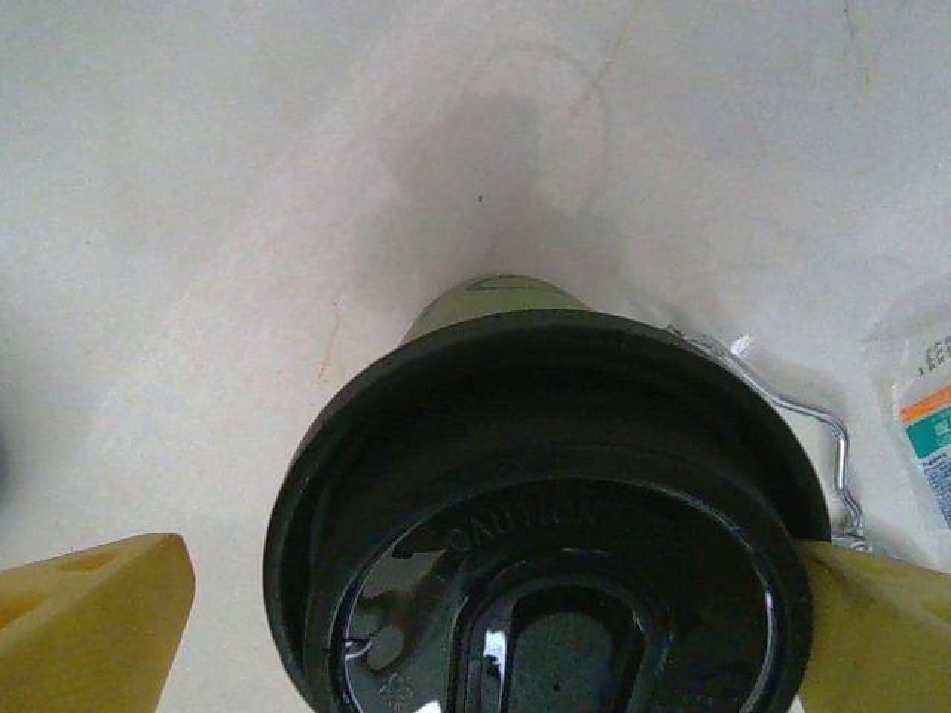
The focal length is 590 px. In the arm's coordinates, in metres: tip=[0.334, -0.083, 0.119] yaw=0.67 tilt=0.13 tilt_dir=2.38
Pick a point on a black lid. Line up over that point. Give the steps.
Black lid: at (550, 520)
Going straight down, the gripper lands at: (480, 565)
Error right in the image ≈ 0.009 m
Error up in the image ≈ 0.017 m
Image right, in the arm's axes = (cos(yaw), sin(yaw)) = (cos(0.67), sin(0.67)) = (0.784, 0.621)
Image up, in the arm's axes = (-sin(yaw), cos(yaw)) = (-0.621, 0.784)
Move = error right × image right + error up × image up = 0.009 × (0.784, 0.621) + 0.017 × (-0.621, 0.784) = (-0.004, 0.019) m
Goal = tip + move = (0.334, -0.083) + (-0.004, 0.019) = (0.330, -0.064) m
Length of the move = √((-0.004)² + 0.019²) = 0.019 m
Already lined up (within 0.02 m)? 0.019 < 0.02, so yes
